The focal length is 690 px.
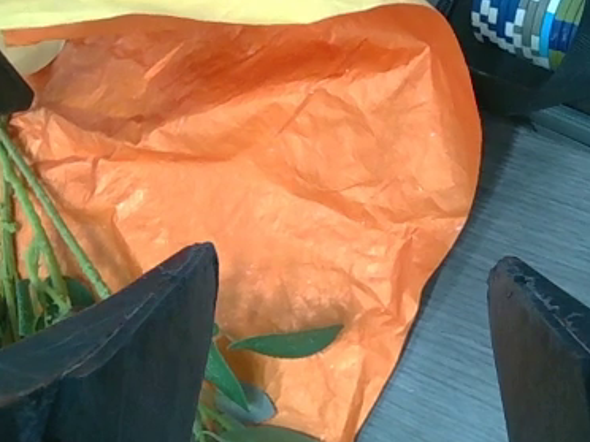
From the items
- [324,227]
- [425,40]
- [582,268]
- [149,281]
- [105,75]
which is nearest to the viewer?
[149,281]

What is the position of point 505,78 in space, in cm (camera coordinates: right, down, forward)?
(7.7, -5.2, 24.4)

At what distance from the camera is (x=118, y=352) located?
9.6cm

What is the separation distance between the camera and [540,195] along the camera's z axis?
280 millimetres

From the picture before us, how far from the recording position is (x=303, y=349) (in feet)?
1.021

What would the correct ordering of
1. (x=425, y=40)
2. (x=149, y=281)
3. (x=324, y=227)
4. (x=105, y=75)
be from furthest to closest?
(x=105, y=75) > (x=324, y=227) > (x=425, y=40) > (x=149, y=281)

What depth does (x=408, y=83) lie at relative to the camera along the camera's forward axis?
26.3 centimetres

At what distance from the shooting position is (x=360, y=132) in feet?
0.958

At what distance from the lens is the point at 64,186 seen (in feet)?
1.281

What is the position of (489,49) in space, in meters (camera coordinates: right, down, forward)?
(0.072, -0.064, 0.246)

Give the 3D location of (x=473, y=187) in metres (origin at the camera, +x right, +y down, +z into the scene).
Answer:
(0.072, -0.013, 0.271)

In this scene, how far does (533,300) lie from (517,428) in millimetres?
27

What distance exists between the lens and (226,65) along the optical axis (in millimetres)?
337

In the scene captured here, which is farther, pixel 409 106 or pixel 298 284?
pixel 298 284

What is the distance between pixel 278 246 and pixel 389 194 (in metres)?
0.063

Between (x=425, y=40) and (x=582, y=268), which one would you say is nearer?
(x=425, y=40)

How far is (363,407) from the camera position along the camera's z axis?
11.93 inches

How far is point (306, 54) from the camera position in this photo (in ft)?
0.954

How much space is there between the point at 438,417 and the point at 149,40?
0.242 meters

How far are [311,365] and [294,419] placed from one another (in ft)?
0.084

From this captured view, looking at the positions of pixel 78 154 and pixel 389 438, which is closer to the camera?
pixel 389 438

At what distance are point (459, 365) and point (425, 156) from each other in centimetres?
9.0

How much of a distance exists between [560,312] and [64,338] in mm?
74
